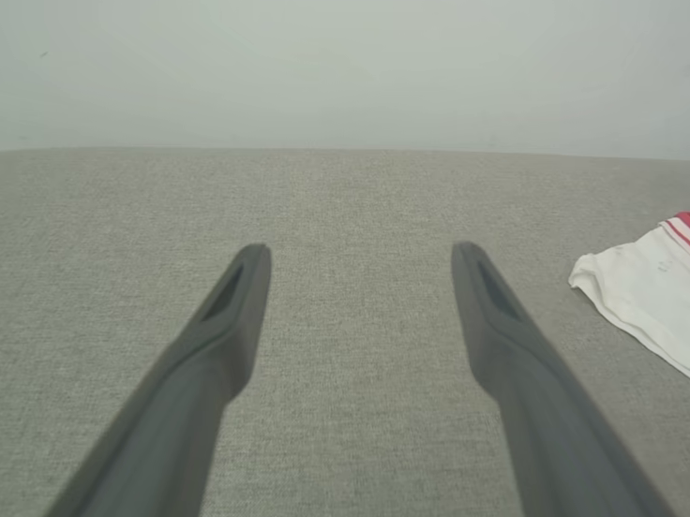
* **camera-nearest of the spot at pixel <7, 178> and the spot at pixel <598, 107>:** The spot at pixel <7, 178>.
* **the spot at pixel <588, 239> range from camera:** 33.0 centimetres.
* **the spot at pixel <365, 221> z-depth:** 34.1 centimetres.
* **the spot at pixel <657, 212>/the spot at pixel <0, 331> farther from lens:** The spot at pixel <657, 212>.
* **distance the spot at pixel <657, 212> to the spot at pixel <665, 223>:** 3.7 centimetres.
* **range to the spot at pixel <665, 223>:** 33.6 centimetres.
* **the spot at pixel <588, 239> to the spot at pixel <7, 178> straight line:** 47.8 centimetres.
